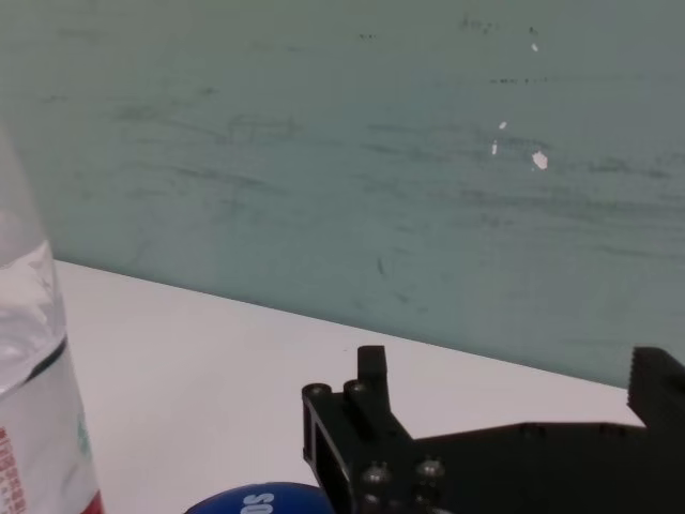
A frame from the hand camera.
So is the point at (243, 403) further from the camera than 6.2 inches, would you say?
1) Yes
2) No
1
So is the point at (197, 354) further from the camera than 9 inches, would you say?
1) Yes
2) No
1
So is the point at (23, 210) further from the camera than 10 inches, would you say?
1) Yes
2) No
2
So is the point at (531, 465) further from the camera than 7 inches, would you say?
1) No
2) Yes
1
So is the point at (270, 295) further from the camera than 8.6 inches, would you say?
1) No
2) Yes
2
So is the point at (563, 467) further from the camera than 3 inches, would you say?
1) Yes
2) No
1
